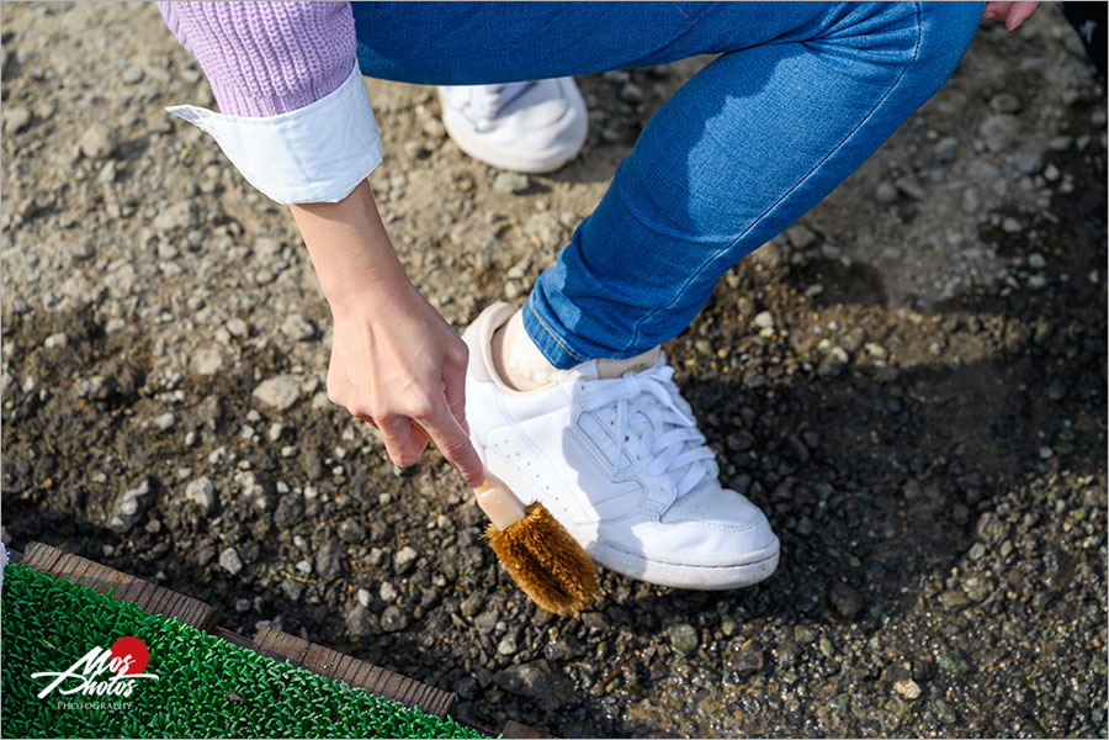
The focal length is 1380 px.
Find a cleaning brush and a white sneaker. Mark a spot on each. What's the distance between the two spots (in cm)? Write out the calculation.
Cleaning brush: pixel (536, 550), depth ≈ 91.2 cm
White sneaker: pixel (617, 466), depth ≈ 94.3 cm
Gap in the image plane ≈ 7.7 cm
Depth gap = 94.3 − 91.2 = 3.1 cm
Distance = √(gap in the image plane² + depth gap²) = √(7.7² + 3.1²) = 8.3 cm
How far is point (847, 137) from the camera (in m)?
0.803
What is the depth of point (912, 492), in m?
1.017
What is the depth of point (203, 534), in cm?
98.7
